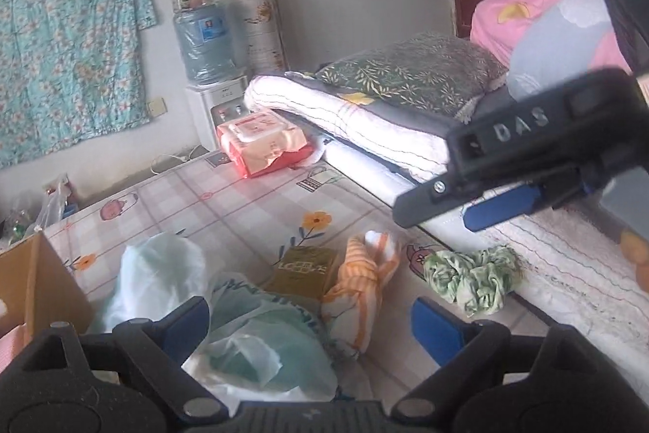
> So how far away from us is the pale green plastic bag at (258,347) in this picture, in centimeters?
It's 21.8 centimeters away.
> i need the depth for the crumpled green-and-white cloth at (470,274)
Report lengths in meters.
Estimated at 0.298 meters.
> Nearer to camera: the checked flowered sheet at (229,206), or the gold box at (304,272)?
The gold box, I think.
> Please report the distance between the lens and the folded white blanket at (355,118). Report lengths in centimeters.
It's 50.4 centimeters away.
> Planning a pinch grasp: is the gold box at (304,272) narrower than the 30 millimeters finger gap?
No.
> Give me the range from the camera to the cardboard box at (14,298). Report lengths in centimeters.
Its depth is about 32.2 centimeters.
